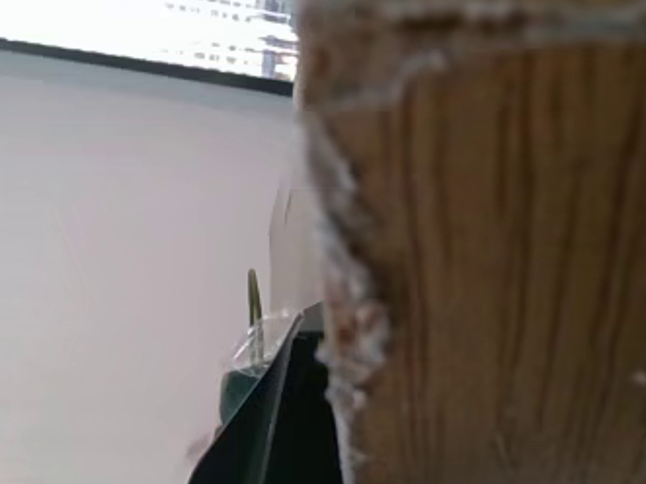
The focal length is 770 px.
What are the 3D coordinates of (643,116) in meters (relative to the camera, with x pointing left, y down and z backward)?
(-0.023, -0.009, -0.053)

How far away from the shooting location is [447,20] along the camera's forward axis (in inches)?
2.02

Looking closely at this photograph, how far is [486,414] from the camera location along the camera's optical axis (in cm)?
5.8

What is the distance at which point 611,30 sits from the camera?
5.0 centimetres

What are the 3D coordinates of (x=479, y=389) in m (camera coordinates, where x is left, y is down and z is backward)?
(-0.012, 0.011, -0.057)

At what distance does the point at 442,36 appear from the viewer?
0.051 m

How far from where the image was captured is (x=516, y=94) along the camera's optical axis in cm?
5.3

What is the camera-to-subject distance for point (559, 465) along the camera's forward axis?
6.0 cm

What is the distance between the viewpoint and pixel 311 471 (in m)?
0.067

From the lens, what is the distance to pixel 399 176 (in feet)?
0.187

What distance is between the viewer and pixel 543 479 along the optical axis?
6.1 cm
